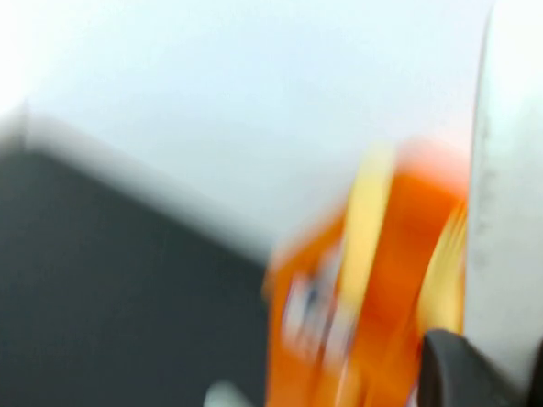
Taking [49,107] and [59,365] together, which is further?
[49,107]

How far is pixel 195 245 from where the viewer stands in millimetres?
549

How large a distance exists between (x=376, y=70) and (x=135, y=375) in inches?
11.89

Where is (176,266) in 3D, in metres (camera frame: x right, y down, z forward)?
(-0.090, 0.060, 0.525)

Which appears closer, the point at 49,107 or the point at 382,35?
the point at 382,35

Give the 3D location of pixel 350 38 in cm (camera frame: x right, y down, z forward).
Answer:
(6.2, -12.9, 44.0)

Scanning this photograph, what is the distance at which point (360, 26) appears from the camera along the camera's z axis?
432mm

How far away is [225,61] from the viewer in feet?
1.648

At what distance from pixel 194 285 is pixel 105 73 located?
9.51 inches

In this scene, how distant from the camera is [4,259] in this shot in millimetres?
524

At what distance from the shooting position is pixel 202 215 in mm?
588

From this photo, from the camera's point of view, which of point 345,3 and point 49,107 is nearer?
point 345,3

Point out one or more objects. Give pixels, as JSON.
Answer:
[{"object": "orange cutlery holder", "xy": [385, 290]}]

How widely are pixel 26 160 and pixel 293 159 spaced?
1.112 feet

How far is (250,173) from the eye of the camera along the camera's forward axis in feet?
1.802

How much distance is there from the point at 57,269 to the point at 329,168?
0.877 ft

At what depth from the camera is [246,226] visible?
0.574 meters

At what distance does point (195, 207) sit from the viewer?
59.5 cm
